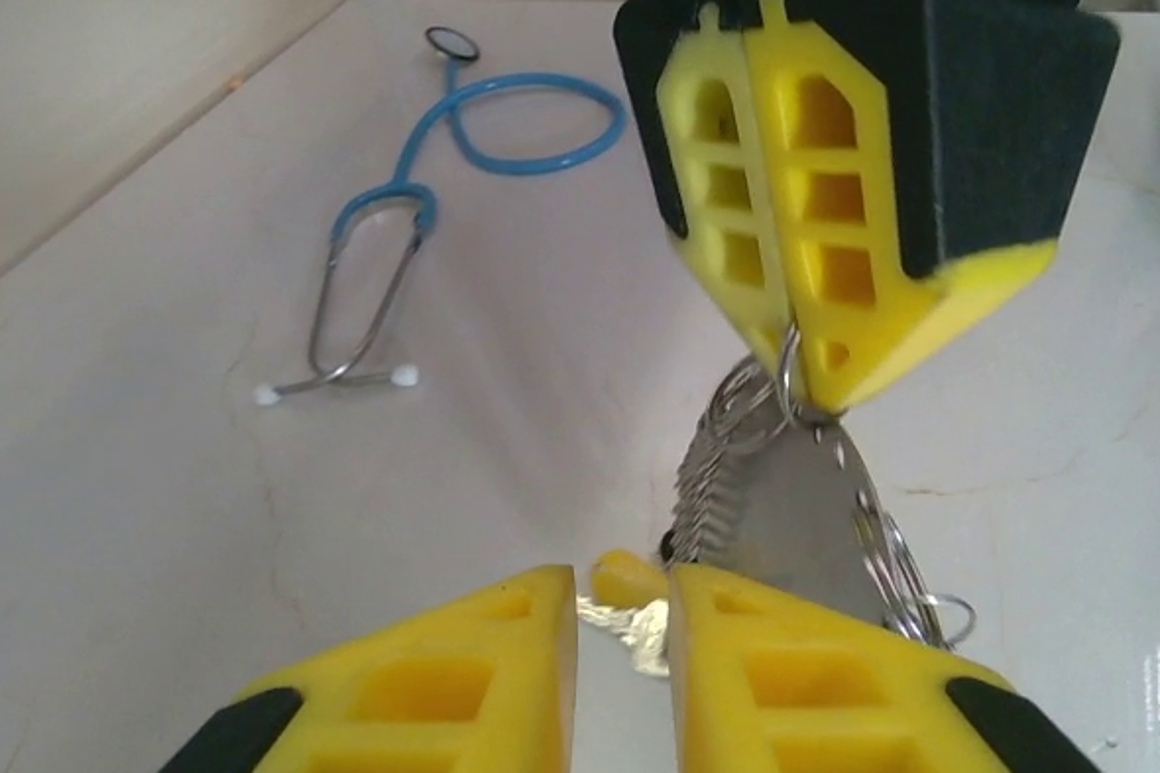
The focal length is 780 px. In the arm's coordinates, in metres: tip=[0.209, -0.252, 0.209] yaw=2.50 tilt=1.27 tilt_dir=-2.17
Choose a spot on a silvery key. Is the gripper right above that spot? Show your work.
Silvery key: pixel (647, 638)
Going straight down, the gripper lands: below the picture
Gap right in the picture ≈ -0.020 m
Gap up in the picture ≈ 0.082 m
Picture right, in the arm's axes = (cos(yaw), sin(yaw)) = (cos(2.50), sin(2.50)) = (-0.801, 0.598)
Picture up, in the arm's axes = (-sin(yaw), cos(yaw)) = (-0.598, -0.801)
Move = gap right × picture right + gap up × picture up = -0.020 × (-0.801, 0.598) + 0.082 × (-0.598, -0.801) = (-0.033, -0.078) m
New position = tip + move = (0.209, -0.252) + (-0.033, -0.078) = (0.176, -0.330) m
Distance to move = √((-0.033)² + (-0.078)²) = 0.085 m
Lined up (within 0.02 m)? 0.085 ≥ 0.02, so no
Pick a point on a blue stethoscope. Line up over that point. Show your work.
Blue stethoscope: pixel (423, 203)
Going straight down, the gripper lands: below the picture
Gap right in the picture ≈ -0.152 m
Gap up in the picture ≈ 0.365 m
Picture right, in the arm's axes = (cos(yaw), sin(yaw)) = (cos(2.50), sin(2.50)) = (-0.801, 0.598)
Picture up, in the arm's axes = (-sin(yaw), cos(yaw)) = (-0.598, -0.801)
Move = gap right × picture right + gap up × picture up = -0.152 × (-0.801, 0.598) + 0.365 × (-0.598, -0.801) = (-0.097, -0.383) m
New position = tip + move = (0.209, -0.252) + (-0.097, -0.383) = (0.112, -0.635) m
Distance to move = √((-0.097)² + (-0.383)²) = 0.395 m
Lined up already (within 0.02 m)? 0.395 ≥ 0.02, so no
